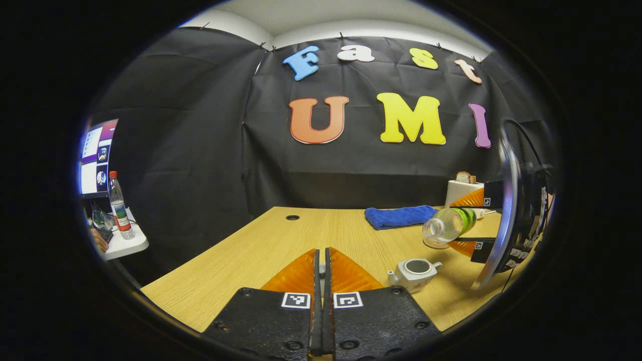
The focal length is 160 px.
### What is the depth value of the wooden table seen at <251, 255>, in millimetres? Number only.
316

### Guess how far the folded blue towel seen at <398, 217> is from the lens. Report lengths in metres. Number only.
0.524

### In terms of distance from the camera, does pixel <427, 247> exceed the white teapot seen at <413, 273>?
yes

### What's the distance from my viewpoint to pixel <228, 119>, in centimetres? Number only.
66.6

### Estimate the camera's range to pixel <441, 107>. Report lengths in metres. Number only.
0.562

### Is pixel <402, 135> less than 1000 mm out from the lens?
yes

